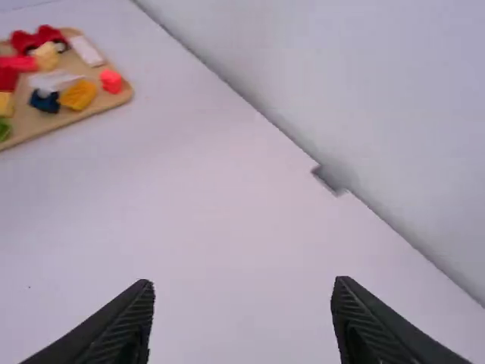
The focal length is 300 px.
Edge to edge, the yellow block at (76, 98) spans 4.4 centimetres.
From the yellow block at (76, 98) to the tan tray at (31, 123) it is 8.3 centimetres.
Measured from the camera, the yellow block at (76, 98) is 51.3 centimetres away.
